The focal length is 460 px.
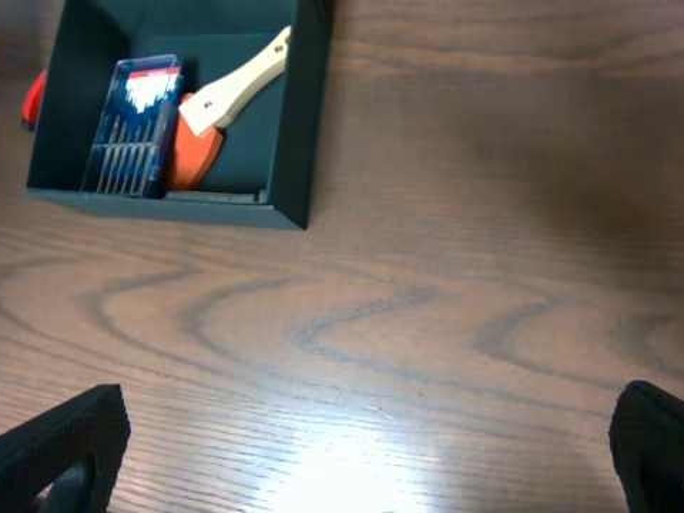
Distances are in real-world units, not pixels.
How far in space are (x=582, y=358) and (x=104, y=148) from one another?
1.349 ft

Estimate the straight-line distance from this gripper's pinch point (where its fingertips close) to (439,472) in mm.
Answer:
266

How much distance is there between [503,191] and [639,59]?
0.478 ft

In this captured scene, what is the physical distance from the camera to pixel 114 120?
0.399 metres

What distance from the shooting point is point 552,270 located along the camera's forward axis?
334 millimetres

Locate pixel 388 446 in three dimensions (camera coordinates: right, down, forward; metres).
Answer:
(0.033, 0.137, 0.333)

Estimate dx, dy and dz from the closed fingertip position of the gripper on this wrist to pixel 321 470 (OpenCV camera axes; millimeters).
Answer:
(-15, 123, 244)

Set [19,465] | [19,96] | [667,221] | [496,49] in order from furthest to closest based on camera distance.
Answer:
[19,96] > [496,49] > [667,221] > [19,465]

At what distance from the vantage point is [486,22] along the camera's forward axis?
37.7 centimetres

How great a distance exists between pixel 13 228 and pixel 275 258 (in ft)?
0.852

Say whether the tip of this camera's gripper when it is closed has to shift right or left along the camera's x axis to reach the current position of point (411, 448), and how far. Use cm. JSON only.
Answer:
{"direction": "right", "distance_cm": 4.9}

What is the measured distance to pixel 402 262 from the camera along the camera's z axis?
0.355 meters

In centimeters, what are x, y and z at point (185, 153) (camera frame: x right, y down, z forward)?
(-13.1, -8.7, 38.8)

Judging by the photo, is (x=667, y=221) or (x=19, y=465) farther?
(x=667, y=221)

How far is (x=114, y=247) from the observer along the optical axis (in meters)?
0.404

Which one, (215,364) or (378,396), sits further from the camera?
(215,364)

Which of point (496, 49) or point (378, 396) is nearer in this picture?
point (378, 396)

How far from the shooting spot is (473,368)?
0.332m

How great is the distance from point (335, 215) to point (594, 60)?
0.772ft

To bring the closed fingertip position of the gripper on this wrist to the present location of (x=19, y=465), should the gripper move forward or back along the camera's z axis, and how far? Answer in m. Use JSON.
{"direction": "back", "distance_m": 0.031}

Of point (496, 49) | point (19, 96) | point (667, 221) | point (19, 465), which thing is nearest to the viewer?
point (19, 465)

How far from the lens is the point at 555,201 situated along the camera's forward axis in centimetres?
34.2

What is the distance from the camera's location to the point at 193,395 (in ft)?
1.206

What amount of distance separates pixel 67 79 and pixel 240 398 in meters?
0.288

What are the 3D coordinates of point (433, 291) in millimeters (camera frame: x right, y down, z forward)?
(69, 26, 347)

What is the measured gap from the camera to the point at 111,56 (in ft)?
1.339

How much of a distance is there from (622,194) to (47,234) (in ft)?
1.579
